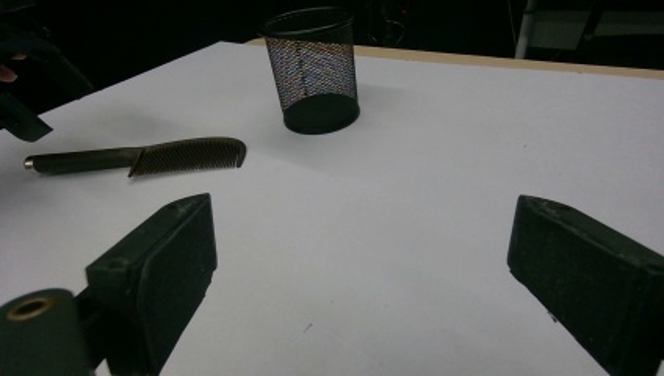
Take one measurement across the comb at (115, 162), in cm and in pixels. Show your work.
Actual size: about 21.0 cm
Opposite edges: (34, 170), (244, 150)
Size in the image = sqrt((244 - 34)^2 + (170 - 150)^2) = 211 px
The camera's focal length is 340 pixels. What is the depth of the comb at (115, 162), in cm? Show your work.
Depth = focal length * actual size / size in the image = 340 * 21.0 / 211 = 33.8 cm
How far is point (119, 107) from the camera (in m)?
0.463
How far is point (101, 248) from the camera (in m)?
0.251
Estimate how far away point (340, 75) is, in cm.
31.2
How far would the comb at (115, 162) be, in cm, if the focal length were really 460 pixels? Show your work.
Depth = focal length * actual size / size in the image = 460 * 21.0 / 211 = 45.8 cm
